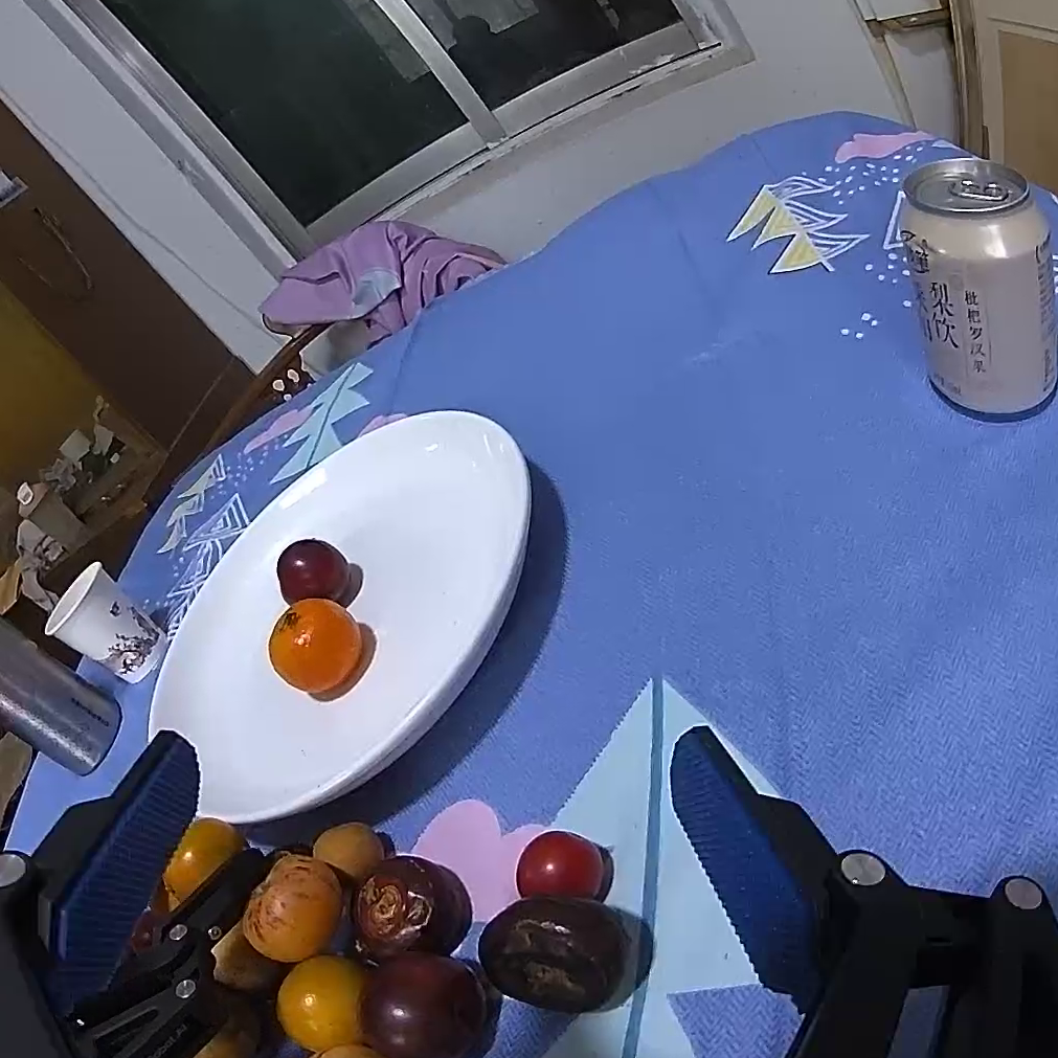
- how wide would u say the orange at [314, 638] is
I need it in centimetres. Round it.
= 4
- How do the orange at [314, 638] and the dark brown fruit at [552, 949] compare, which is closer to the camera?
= dark brown fruit
